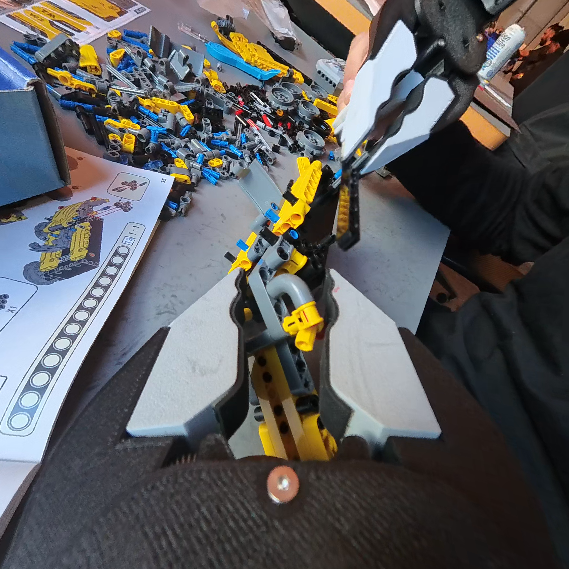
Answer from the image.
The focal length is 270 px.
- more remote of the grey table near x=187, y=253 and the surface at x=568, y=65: the surface at x=568, y=65
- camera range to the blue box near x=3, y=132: 12.6 cm
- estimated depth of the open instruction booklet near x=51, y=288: 13.6 cm
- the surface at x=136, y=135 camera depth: 22.1 cm
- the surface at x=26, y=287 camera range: 13.2 cm
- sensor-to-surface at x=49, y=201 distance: 16.6 cm
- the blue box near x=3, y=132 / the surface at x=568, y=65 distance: 151.9 cm
